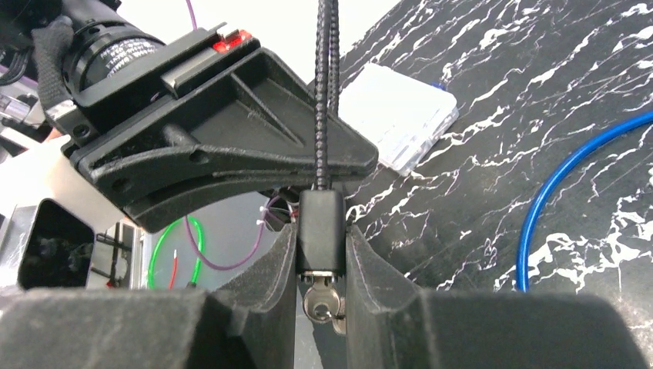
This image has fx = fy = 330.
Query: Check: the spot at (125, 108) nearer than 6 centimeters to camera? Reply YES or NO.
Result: NO
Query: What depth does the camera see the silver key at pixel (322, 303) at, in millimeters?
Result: 120
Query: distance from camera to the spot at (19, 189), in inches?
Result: 5.3
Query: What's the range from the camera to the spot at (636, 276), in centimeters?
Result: 31.2
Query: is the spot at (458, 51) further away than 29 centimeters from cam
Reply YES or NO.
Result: YES
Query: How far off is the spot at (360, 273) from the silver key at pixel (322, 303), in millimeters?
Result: 37
